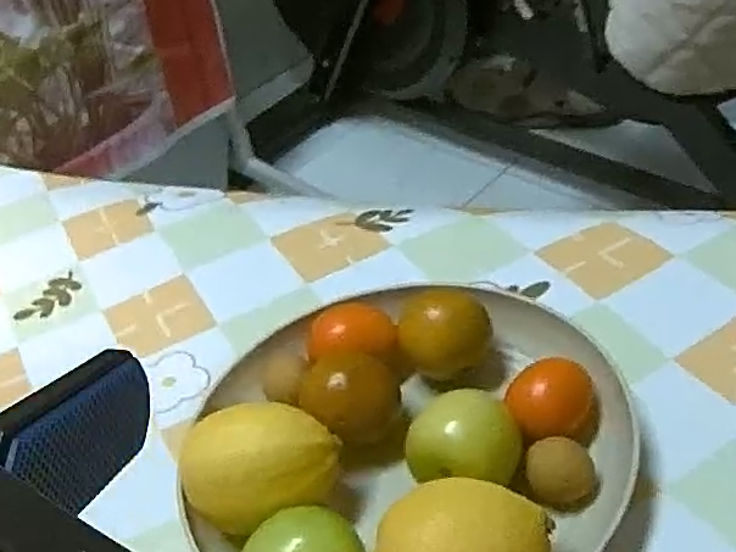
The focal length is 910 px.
How wide does the hand have to open to take the small orange at (551, 399)?
3.8 cm
How far away from the viewer does the small orange at (551, 399) sit?
35.7 cm
I want to know how far the shallow beige plate at (531, 333) is from the small orange at (551, 399).
6.4 cm
